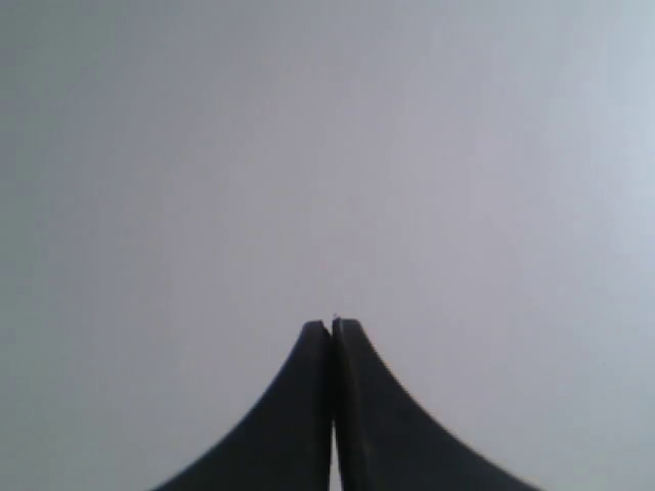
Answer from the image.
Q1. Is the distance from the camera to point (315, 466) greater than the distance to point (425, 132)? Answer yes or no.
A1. no

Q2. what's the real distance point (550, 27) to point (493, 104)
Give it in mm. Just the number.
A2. 109

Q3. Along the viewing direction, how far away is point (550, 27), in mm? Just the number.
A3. 598

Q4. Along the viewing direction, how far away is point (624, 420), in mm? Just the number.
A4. 646

